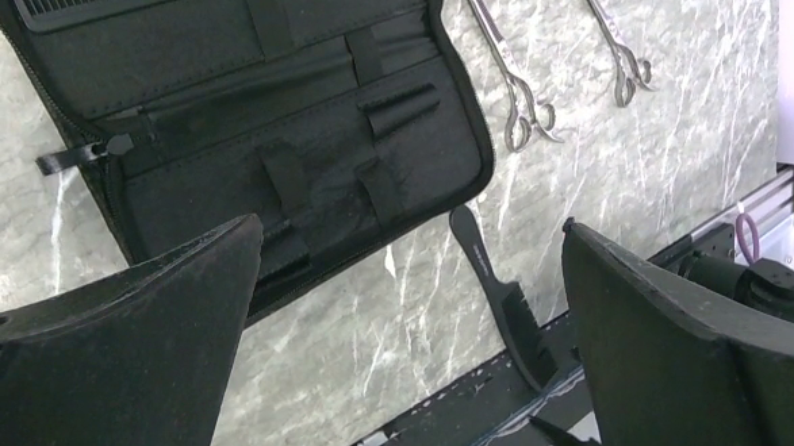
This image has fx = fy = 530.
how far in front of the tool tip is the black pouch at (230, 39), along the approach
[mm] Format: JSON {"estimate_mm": 138}
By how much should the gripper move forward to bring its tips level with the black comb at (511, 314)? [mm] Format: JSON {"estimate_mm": 102}
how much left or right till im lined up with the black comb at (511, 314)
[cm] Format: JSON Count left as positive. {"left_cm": -7.0}
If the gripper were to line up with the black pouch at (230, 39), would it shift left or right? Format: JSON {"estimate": "left"}
